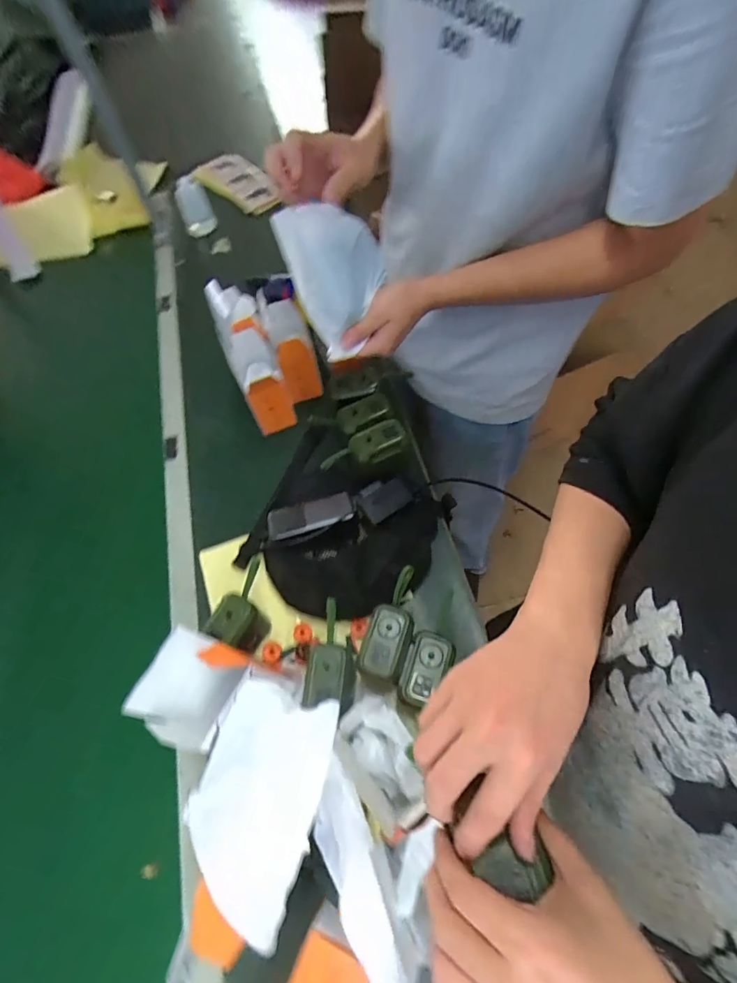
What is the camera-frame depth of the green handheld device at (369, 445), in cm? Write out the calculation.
Opposite edges: (322, 469), (405, 431)
Actual size across the line of sight ≈ 14.0 cm
Size in pixels = sqrt((405 - 322)^2 + (469 - 431)^2) = 91 px
Focal length ≈ 450 px
Distance from the camera = focal length * actual size / size in pixels = 450 * 14.0 / 91 = 69.2 cm
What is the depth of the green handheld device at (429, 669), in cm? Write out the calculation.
Opposite edges: (440, 636), (406, 704)
Actual size across the line of sight ≈ 9.0 cm
Size in pixels = sqrt((440 - 406)^2 + (704 - 636)^2) = 76 px
Distance from the camera = focal length * actual size / size in pixels = 450 * 9.0 / 76 = 53.3 cm
